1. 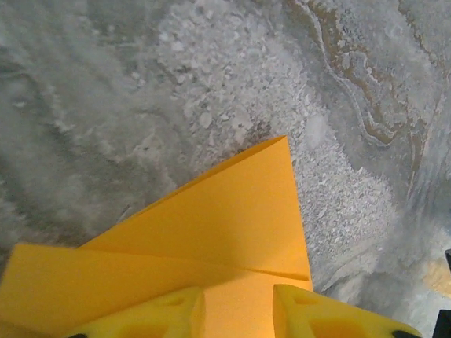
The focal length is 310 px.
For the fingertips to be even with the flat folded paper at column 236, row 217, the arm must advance 1.2 centimeters.
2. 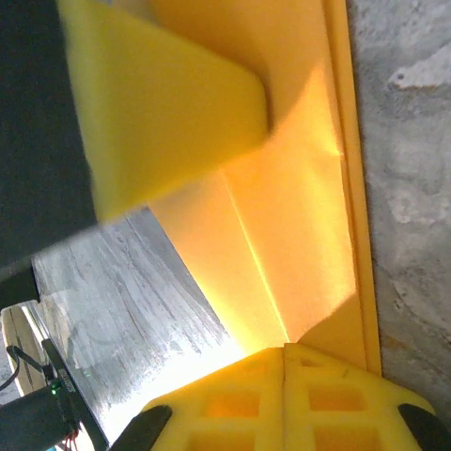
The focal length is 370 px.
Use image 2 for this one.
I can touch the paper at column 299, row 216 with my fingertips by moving 0.3 centimeters to the right, 4.0 centimeters up and 0.3 centimeters forward.
